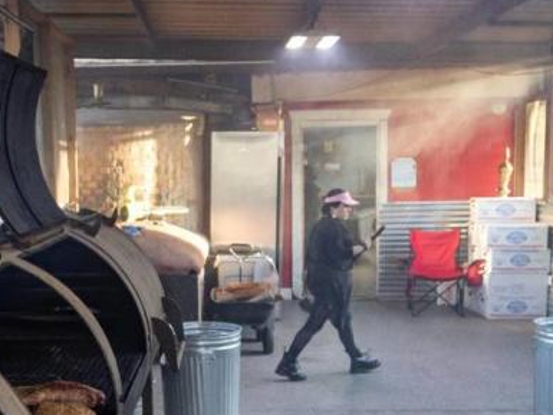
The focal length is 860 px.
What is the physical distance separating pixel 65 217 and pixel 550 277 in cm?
889

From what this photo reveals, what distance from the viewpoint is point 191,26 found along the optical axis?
816 cm

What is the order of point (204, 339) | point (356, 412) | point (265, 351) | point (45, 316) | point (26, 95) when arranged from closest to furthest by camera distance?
point (45, 316) → point (26, 95) → point (204, 339) → point (356, 412) → point (265, 351)

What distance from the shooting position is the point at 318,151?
1328 cm

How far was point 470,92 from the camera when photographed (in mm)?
12904

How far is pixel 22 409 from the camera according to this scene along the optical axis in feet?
5.12

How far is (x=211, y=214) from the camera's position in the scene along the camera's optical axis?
39.5 feet

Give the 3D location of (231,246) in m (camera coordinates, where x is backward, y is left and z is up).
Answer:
(-10.63, 0.56, -0.48)

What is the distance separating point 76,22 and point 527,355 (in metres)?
5.47

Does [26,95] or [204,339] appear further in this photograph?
[204,339]

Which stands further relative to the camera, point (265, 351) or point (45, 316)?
point (265, 351)

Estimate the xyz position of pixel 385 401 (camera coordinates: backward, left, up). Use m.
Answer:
(-7.03, -0.87, -1.58)

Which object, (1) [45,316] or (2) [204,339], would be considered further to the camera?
(2) [204,339]

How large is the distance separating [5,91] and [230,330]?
2886 millimetres

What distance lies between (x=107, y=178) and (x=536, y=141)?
19.5 ft

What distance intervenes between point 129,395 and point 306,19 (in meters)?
5.59

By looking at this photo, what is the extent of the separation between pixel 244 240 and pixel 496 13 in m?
5.62

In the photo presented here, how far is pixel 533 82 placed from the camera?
12.7 meters

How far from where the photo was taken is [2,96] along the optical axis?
3.37 metres

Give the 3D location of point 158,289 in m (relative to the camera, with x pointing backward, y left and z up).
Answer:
(-3.97, 0.55, -0.38)

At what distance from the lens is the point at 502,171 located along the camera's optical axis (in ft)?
42.7

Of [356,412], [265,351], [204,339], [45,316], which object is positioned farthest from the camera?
[265,351]

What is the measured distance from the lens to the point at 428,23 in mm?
8430
